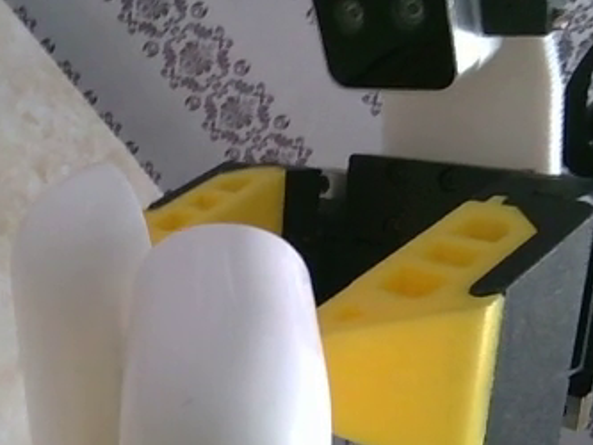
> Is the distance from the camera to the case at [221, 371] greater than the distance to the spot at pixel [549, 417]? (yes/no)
No
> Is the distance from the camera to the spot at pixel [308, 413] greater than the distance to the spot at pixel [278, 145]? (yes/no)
No
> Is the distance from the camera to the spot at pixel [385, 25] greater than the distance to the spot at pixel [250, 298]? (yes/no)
Yes
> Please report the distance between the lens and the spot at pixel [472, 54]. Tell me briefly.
Roughly 18.0 centimetres.
